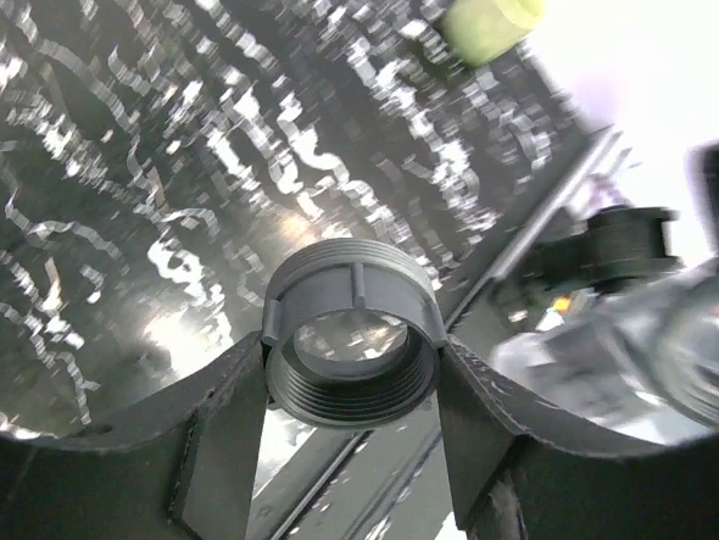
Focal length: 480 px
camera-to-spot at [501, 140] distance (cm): 59.5
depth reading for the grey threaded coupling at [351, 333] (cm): 43.9
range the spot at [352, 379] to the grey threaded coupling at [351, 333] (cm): 28.2
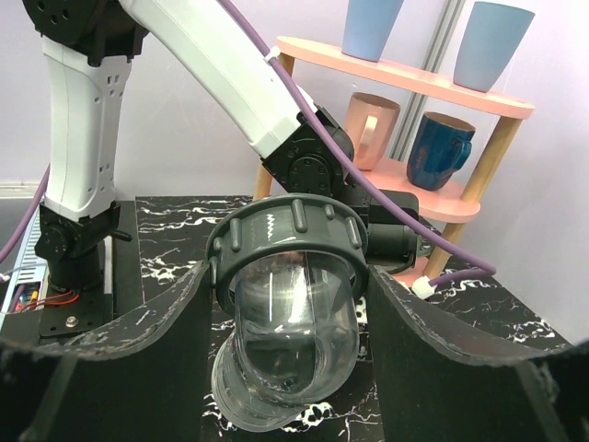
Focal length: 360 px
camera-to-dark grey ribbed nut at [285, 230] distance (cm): 12.2
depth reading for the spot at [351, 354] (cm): 12.8
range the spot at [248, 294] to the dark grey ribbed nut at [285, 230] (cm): 2.6
